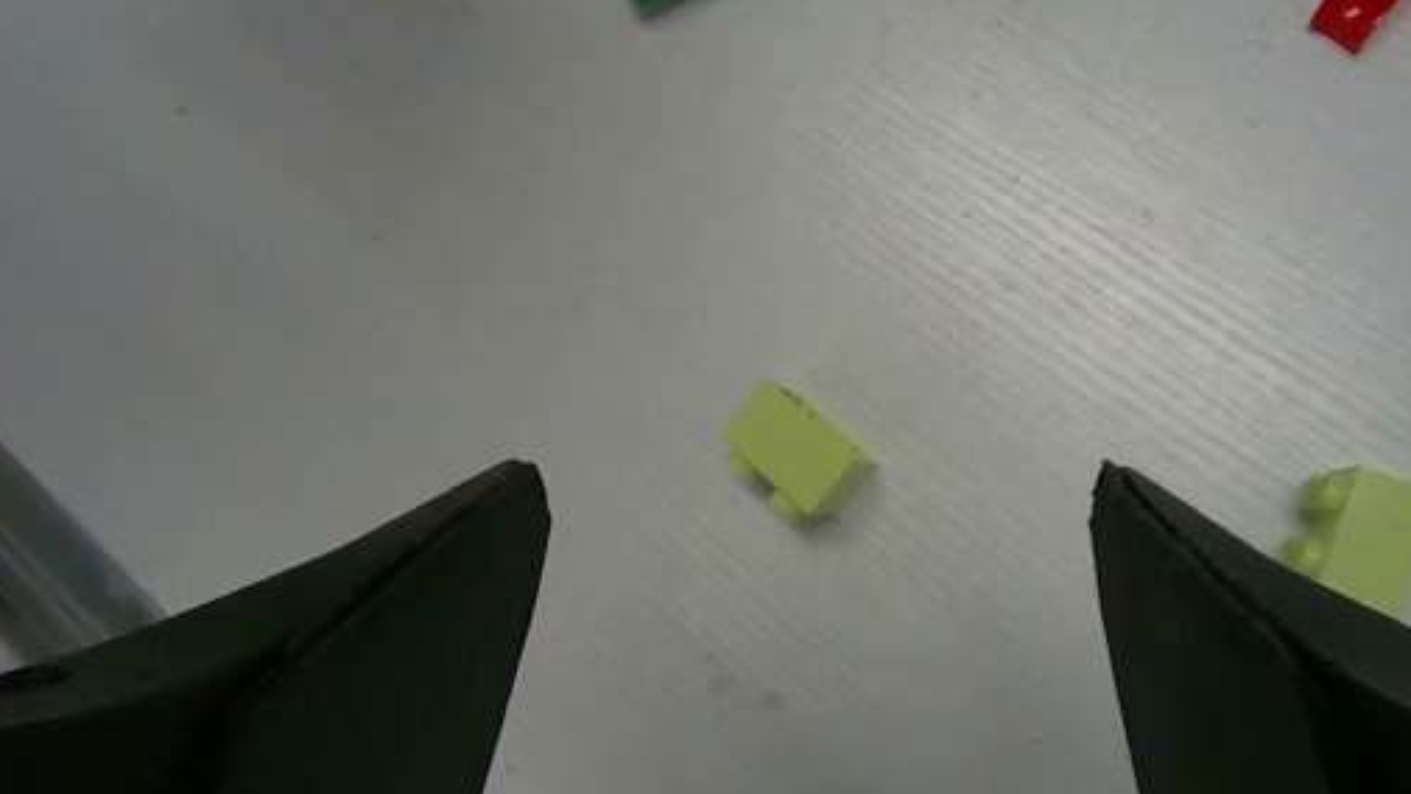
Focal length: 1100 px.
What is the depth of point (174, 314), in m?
0.357
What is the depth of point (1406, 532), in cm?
25.0
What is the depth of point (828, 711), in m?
0.301
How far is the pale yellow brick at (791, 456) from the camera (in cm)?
28.7
